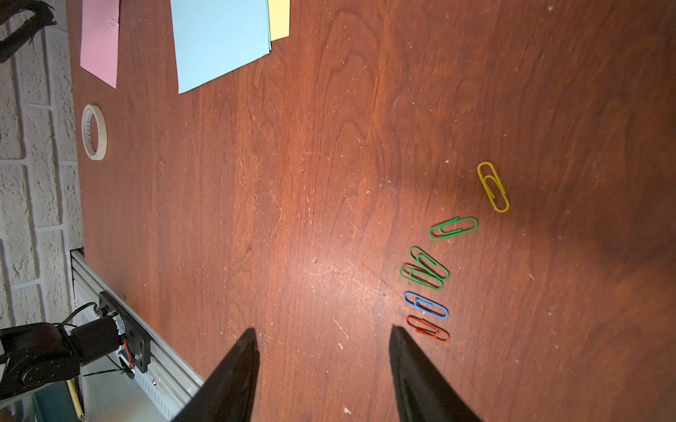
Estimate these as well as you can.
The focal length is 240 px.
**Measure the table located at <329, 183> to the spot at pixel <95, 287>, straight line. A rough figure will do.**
Roughly 63 cm.

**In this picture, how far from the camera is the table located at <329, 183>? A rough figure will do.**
Roughly 19 cm.

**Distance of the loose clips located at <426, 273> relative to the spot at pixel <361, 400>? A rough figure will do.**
Roughly 12 cm.

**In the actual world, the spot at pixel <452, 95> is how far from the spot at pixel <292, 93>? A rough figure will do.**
Roughly 12 cm.

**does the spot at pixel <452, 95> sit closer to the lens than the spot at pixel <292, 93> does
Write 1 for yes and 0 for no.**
1

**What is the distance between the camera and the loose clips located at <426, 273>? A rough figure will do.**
Roughly 16 cm.

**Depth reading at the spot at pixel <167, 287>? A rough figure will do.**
Roughly 35 cm.

